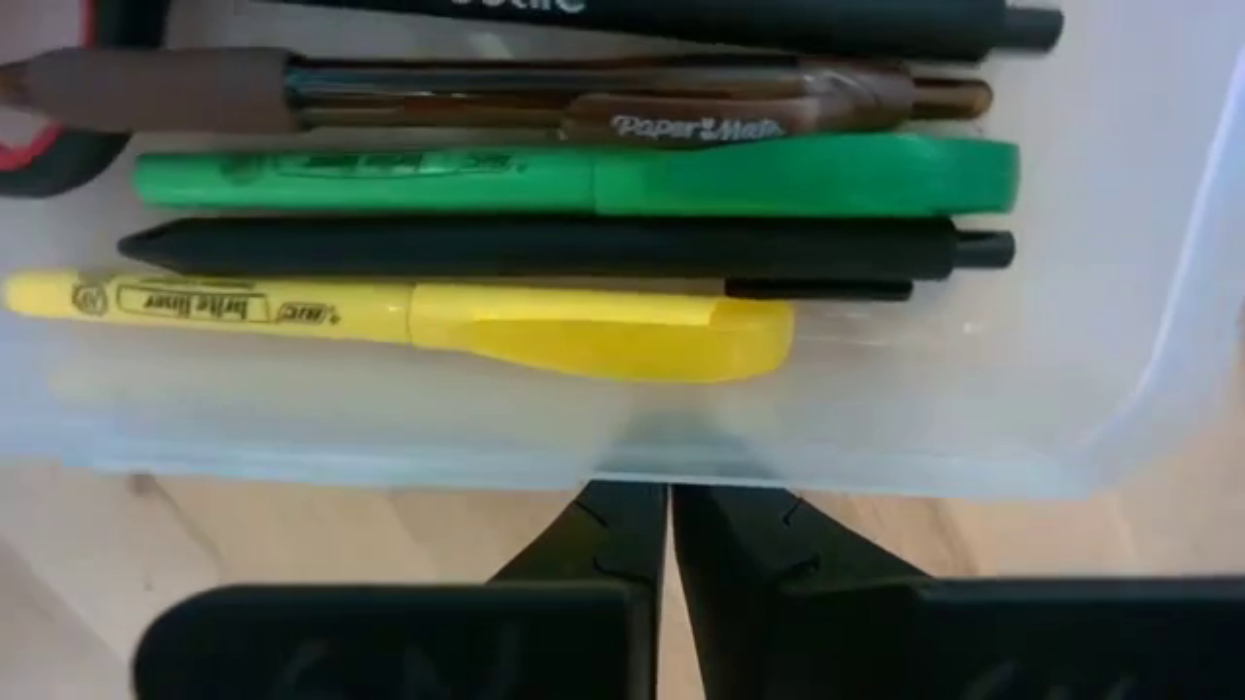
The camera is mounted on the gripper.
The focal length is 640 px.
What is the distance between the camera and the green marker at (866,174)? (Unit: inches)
3.4 in
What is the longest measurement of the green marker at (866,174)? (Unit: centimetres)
13.0 cm
